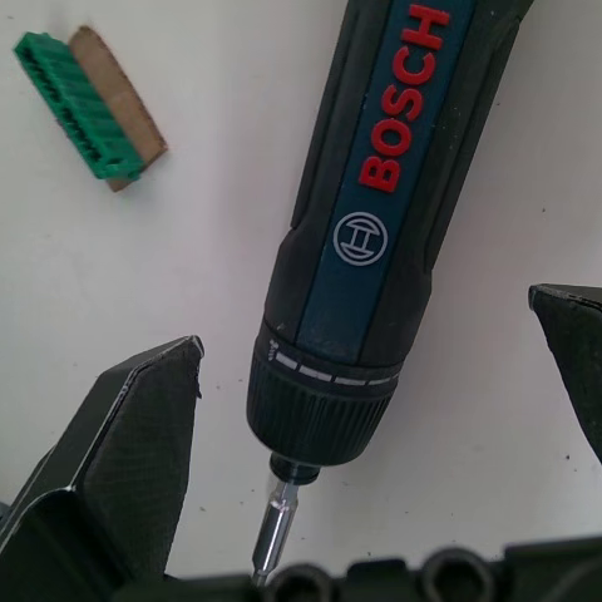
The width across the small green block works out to 1.4cm.
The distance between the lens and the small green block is 13.2cm.
